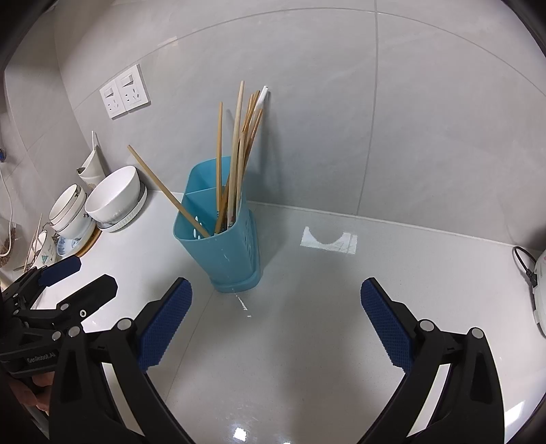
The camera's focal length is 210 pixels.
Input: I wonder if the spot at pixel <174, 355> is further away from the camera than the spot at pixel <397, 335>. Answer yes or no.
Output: yes
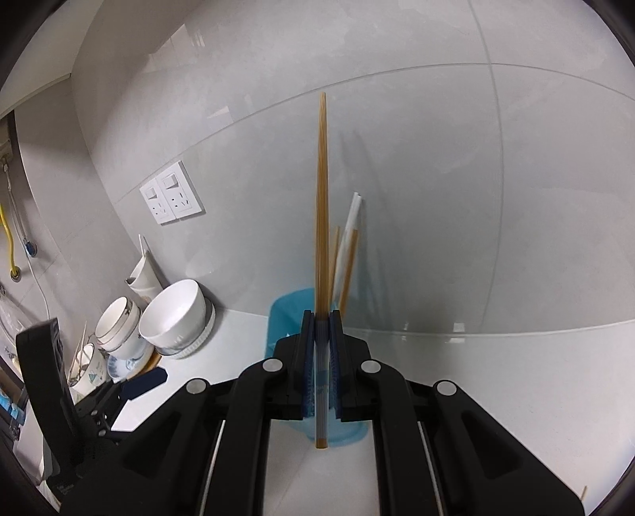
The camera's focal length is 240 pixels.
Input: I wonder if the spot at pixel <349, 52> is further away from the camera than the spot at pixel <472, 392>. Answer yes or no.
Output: no
